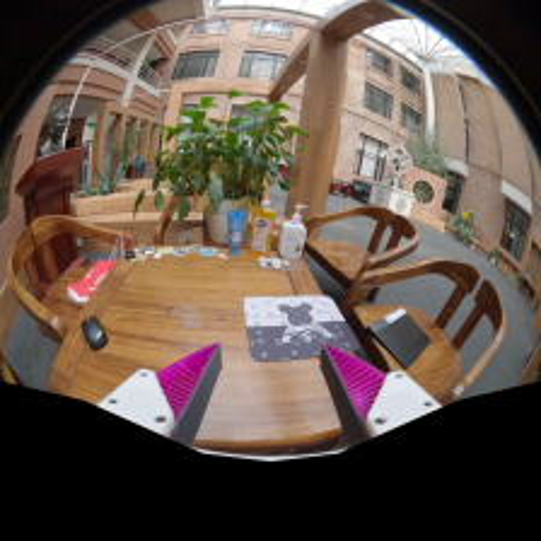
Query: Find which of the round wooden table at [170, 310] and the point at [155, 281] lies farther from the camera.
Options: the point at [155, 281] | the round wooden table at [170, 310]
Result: the point at [155, 281]
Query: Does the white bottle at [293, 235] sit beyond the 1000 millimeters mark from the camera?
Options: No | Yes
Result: No
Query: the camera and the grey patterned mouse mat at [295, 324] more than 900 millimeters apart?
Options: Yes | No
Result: No
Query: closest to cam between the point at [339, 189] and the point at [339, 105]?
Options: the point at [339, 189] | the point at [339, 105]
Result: the point at [339, 105]
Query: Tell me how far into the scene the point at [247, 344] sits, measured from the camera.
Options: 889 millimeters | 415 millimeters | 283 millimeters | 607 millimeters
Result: 415 millimeters
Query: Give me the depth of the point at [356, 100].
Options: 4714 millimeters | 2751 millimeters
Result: 4714 millimeters
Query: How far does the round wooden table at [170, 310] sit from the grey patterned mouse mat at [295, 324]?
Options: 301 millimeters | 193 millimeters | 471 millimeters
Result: 301 millimeters
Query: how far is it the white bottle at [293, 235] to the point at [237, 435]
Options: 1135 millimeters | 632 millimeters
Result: 632 millimeters
